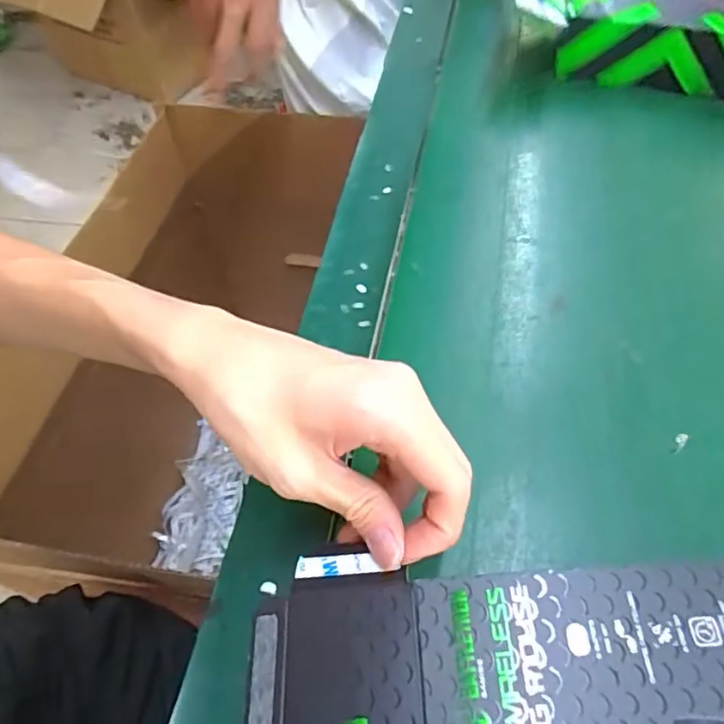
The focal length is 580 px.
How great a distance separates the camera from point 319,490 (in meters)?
0.233

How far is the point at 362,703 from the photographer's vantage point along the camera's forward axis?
0.675 feet

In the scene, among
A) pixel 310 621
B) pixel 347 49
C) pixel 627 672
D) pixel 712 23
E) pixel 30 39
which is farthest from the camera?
pixel 30 39

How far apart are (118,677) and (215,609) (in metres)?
0.190

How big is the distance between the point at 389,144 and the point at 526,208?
130mm

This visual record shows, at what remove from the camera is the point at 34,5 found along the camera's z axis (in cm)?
160.8

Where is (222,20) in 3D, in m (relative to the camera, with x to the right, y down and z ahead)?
(-0.124, -0.305, 0.537)

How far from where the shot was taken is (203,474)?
108.9cm

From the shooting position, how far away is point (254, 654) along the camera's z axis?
224 mm

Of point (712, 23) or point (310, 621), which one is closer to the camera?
point (310, 621)

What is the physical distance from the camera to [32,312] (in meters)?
0.292

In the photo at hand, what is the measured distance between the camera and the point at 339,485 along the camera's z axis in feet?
0.775

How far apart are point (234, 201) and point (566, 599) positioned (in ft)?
2.773

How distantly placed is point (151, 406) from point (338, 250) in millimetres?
728

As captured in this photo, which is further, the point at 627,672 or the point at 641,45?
the point at 641,45

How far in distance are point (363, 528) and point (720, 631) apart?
0.138 m

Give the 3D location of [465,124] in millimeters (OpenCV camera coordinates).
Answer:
(89, -200, 494)

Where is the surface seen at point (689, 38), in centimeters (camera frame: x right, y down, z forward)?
(26.1, -25.7, 45.9)

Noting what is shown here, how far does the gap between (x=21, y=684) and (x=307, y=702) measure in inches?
10.16

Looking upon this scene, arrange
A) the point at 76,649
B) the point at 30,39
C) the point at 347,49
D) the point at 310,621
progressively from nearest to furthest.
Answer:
1. the point at 310,621
2. the point at 76,649
3. the point at 347,49
4. the point at 30,39

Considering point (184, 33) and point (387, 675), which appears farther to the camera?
point (184, 33)

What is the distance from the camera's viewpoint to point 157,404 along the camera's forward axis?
1029 mm

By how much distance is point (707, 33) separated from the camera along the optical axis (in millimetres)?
452
